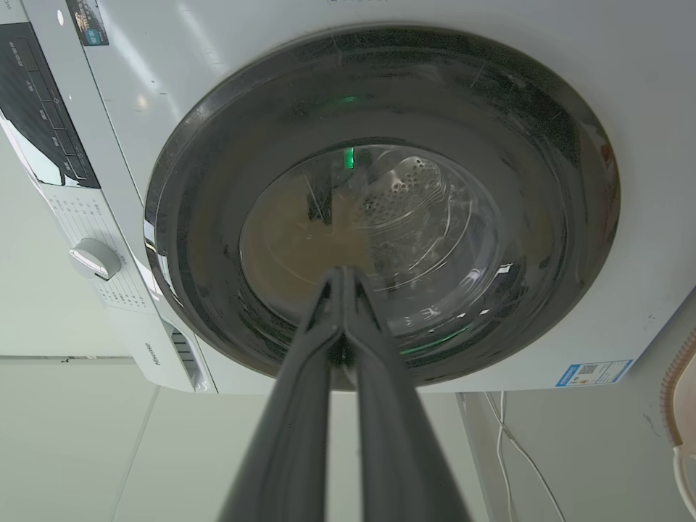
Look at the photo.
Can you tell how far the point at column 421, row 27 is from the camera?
Roughly 271 millimetres.

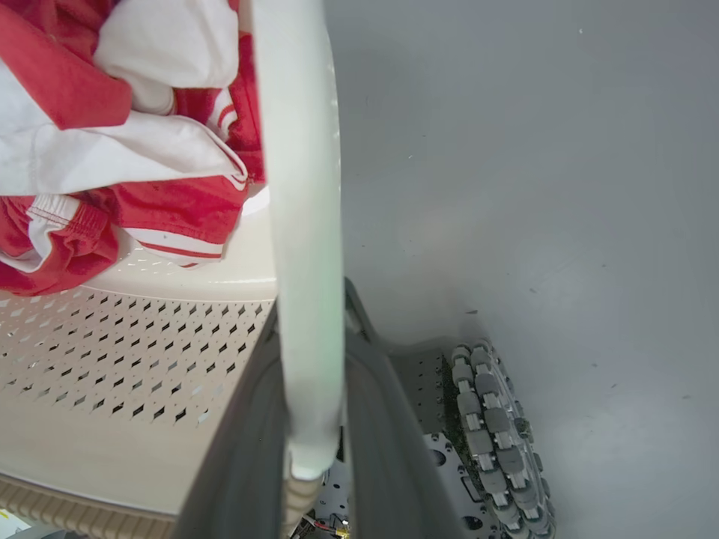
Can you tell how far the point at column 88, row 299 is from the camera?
Roughly 233 millimetres.

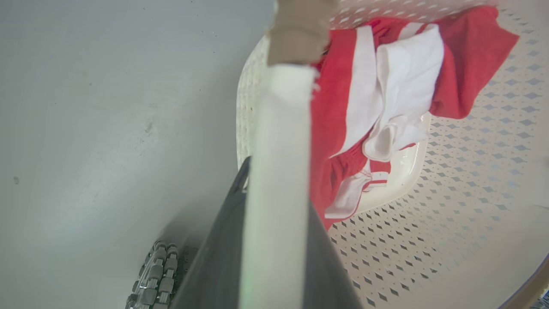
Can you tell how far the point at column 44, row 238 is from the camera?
Roughly 370 millimetres.

